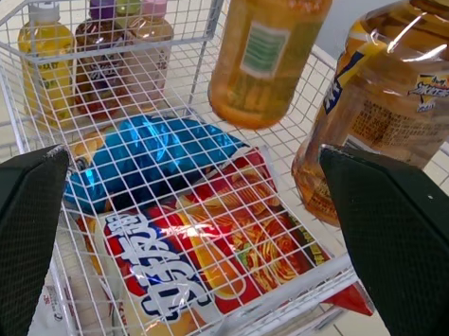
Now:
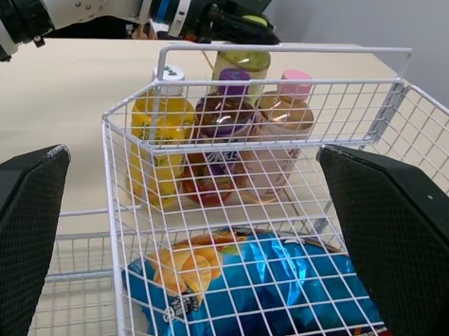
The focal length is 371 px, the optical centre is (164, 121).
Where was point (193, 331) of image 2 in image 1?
[81, 182]
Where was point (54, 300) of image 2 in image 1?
out of view
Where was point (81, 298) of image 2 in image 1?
out of view
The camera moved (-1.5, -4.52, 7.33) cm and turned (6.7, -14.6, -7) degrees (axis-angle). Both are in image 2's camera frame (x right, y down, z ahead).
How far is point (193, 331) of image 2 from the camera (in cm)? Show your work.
Same point in image 1: (81, 182)
Lens distortion: small
Without the rotation = (81, 182) rotated by (-6.7, 14.6, 7) degrees = (166, 221)
Shift in y = 221 - 331 = -110 px
Pixels from centre = 221 - 121 = 100 px
Depth = (focal length * move down - pixels from centre * move ahead) / shift = (371 * (-4.52) - 100 * 7.33) / (-110) = (-1676.92 - 733) / (-110) = -2409.92 / (-110) = 21.9 cm
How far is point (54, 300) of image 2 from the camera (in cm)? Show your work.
Same point in image 1: out of view, so can't triangulate
Estimated depth ≈ 33.8 cm
